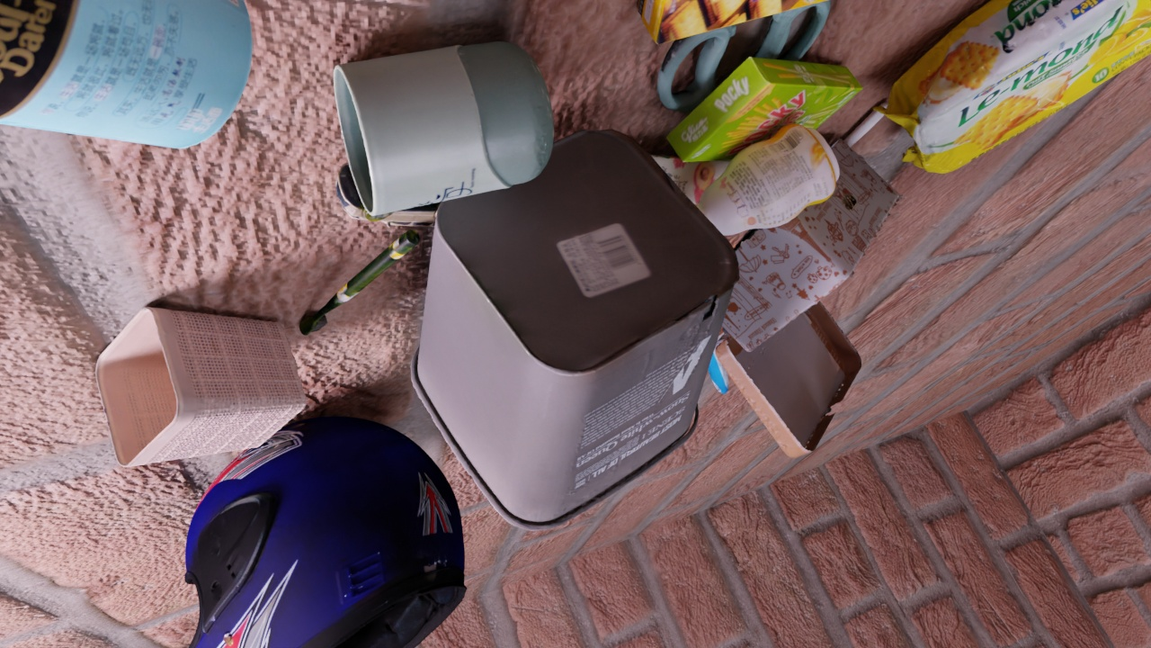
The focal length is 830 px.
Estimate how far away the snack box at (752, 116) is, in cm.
61.4
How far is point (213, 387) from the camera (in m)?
0.57
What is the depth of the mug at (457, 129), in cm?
47.8
